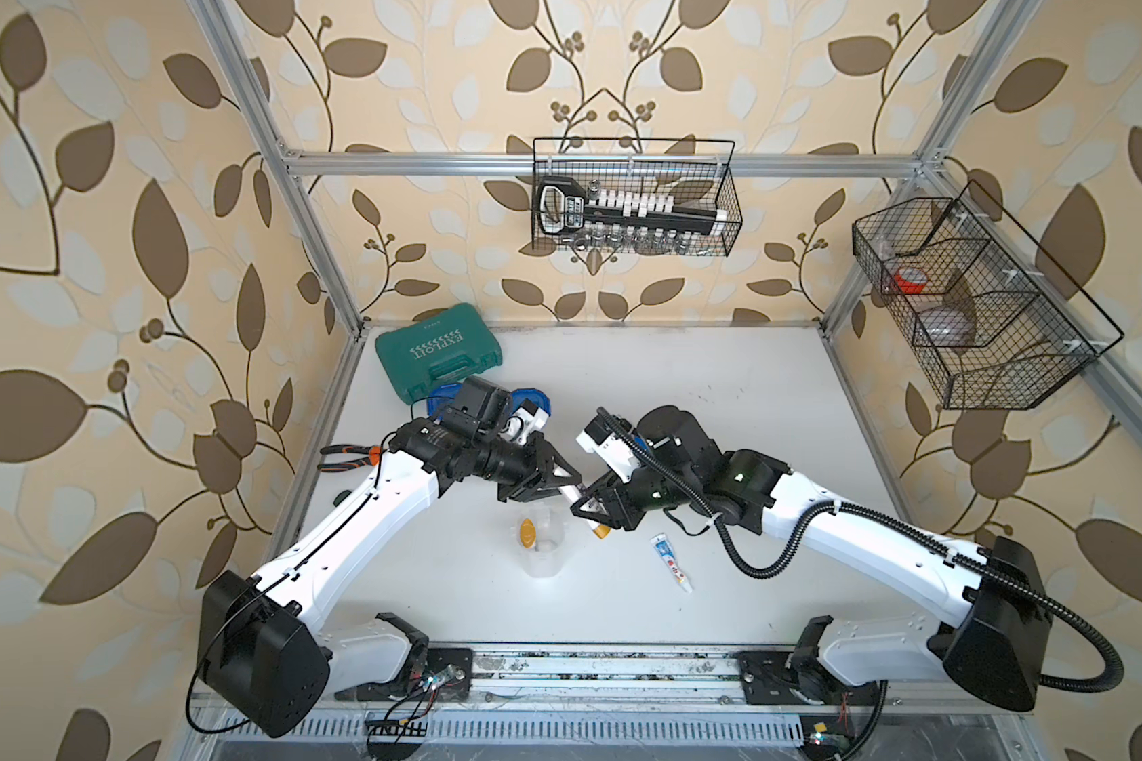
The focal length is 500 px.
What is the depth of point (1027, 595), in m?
0.398
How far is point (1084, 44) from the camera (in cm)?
66.5
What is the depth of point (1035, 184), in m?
0.725
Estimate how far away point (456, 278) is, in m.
1.176
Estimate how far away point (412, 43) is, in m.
0.806
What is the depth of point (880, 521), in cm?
48.1
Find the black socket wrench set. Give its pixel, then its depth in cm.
(589, 211), 86.4 cm
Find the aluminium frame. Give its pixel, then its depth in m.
(295, 171), 0.955 m
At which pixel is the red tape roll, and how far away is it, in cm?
(910, 279), 82.6 cm
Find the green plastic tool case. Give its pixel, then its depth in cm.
(413, 360), 110.9 cm
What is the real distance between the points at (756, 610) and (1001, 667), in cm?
44.3
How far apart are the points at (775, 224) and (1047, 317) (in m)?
0.491
